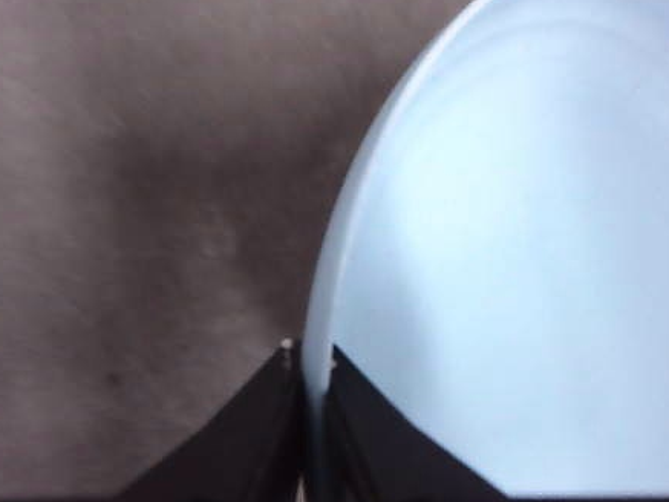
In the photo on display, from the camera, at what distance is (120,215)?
0.30 meters

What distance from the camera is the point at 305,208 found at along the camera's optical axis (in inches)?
12.15

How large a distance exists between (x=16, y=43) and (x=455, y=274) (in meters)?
0.25

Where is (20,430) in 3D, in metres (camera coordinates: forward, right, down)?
(0.266, -0.120, 0.069)

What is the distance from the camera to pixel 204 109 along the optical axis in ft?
1.04

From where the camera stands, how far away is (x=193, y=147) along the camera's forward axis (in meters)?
0.31

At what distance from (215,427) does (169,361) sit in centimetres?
19.3

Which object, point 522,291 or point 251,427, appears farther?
point 522,291

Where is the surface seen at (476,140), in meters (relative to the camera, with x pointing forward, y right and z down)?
(0.172, 0.035, -0.027)

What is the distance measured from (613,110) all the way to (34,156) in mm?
234

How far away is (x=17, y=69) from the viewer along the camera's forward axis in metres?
0.31

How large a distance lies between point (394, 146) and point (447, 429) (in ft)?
0.22

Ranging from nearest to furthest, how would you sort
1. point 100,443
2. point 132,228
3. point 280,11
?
point 100,443
point 132,228
point 280,11

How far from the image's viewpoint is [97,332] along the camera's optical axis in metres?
0.28

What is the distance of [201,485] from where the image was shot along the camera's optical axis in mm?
81

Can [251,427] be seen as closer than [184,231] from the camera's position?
Yes

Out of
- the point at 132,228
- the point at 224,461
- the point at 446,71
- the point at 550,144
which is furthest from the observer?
the point at 132,228

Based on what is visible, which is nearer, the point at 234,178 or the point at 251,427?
the point at 251,427

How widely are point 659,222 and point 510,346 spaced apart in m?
0.07

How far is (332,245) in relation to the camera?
0.12 m

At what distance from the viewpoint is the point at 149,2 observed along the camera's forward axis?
331 millimetres

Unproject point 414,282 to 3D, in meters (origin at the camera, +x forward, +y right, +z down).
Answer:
(0.161, 0.018, 0.007)

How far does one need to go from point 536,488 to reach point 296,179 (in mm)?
175
